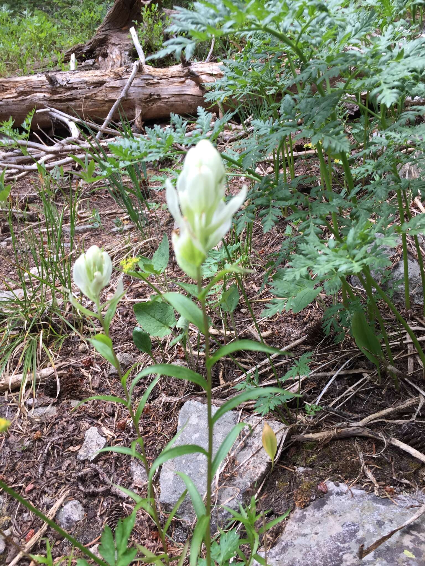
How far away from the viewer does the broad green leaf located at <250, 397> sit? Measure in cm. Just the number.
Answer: 28.1
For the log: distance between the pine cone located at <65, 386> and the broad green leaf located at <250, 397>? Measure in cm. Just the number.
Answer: 34.5
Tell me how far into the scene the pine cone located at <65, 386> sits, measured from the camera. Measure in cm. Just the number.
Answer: 56.7
